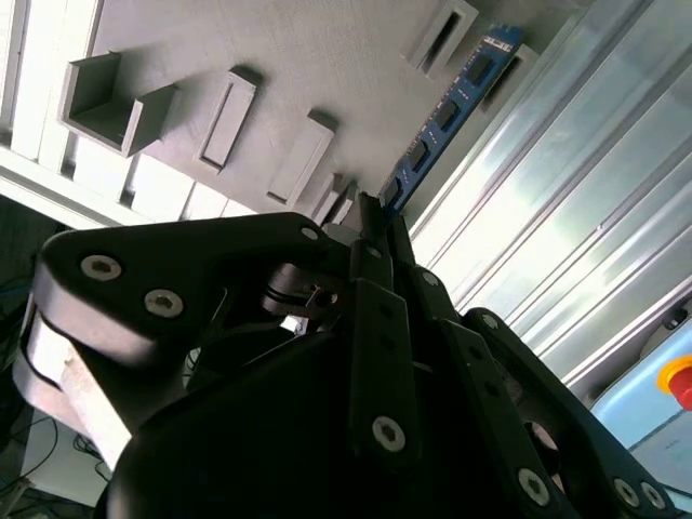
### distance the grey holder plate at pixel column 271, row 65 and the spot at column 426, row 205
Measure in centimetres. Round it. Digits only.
12

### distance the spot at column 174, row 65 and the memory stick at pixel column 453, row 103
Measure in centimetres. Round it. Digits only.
17

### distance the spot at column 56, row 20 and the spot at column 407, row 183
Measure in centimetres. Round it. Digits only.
22

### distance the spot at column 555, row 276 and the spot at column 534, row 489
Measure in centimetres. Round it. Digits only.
26

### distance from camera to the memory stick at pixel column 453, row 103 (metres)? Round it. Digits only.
0.14

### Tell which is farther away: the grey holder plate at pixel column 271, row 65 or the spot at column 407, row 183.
grey holder plate at pixel column 271, row 65

